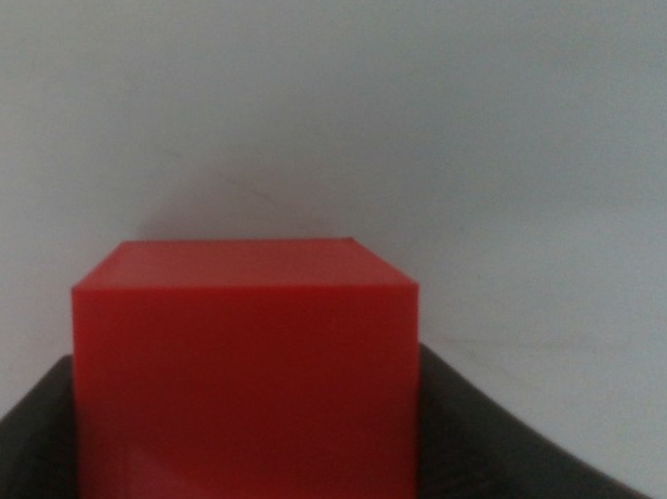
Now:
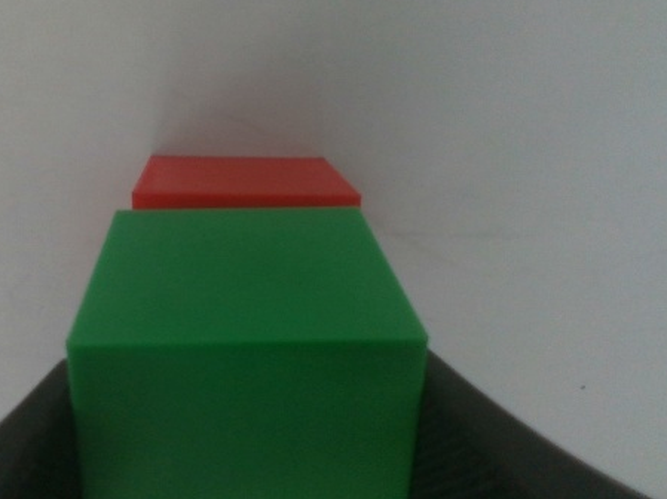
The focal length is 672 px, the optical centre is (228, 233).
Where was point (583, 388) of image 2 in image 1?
out of view
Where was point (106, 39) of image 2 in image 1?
[69, 67]
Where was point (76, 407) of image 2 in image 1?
on the gripper
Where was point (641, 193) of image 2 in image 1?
out of view
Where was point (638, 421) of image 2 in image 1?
out of view
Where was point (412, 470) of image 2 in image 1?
on the gripper
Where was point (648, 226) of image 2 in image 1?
out of view
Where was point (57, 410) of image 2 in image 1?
on the gripper
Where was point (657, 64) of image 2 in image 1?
out of view
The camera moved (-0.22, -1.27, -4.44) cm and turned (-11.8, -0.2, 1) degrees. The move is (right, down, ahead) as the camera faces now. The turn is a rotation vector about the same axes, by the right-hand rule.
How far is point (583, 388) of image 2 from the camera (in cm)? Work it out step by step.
Match in image 1: out of view, so can't triangulate
Depth ~ 21.8 cm
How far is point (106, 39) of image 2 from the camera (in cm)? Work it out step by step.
Match in image 1: (69, 67)
Lens distortion: small
Without the rotation = (69, 67) rotated by (11.8, 0.2, -1) degrees = (55, -87)
Shift in y = -87 - 39 = -126 px
Pixels from centre = -87 - 233 = -320 px
Depth = (focal length * move down - pixels from centre * move ahead) / shift = (672 * (-1.27) - (-320) * (-4.44)) / (-126) = (-853.44 - 1420.8) / (-126) = -2274.24 / (-126) = 18.0 cm
